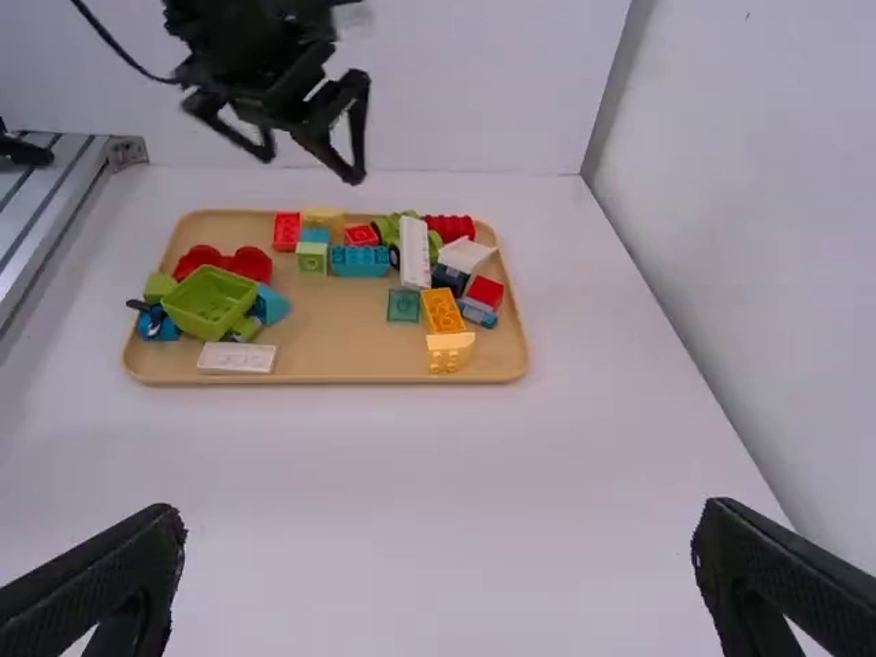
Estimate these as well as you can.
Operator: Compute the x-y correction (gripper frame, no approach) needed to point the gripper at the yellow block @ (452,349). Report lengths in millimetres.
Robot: Right by 9 mm; down by 158 mm.
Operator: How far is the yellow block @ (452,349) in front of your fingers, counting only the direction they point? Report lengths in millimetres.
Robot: Roughly 374 mm.
